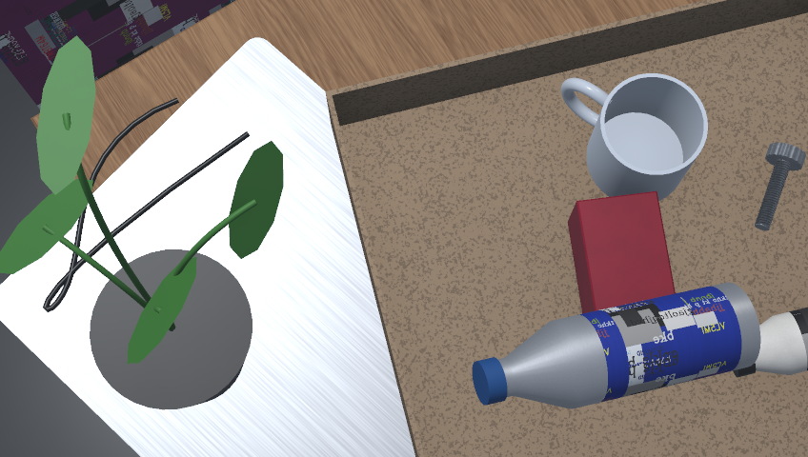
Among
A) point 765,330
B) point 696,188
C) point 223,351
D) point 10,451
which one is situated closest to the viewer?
point 223,351

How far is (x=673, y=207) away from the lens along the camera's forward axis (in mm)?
1063

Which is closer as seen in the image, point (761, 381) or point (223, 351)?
point (223, 351)

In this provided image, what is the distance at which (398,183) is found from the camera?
106.9 centimetres

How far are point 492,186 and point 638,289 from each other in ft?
0.499

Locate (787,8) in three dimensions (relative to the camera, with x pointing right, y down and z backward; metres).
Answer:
(0.303, -0.174, -1.081)

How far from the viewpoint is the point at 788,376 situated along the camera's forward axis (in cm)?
103.0

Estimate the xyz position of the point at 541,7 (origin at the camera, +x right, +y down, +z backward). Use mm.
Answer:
(112, -180, -1112)

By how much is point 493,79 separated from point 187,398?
1.134ft

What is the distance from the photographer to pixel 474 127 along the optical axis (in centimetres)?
108.1

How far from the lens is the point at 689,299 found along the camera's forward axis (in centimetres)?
94.2

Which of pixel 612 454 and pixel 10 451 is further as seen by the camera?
pixel 10 451

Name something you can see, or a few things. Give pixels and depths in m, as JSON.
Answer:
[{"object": "bottle", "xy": [782, 345], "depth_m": 0.989}, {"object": "block", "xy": [619, 250], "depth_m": 0.991}]

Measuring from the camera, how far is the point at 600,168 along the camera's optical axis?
1.034 metres

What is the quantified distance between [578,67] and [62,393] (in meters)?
0.901

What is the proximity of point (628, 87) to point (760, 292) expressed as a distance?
190mm

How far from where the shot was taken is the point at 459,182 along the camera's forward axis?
1.069 m

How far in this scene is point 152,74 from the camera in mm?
1098
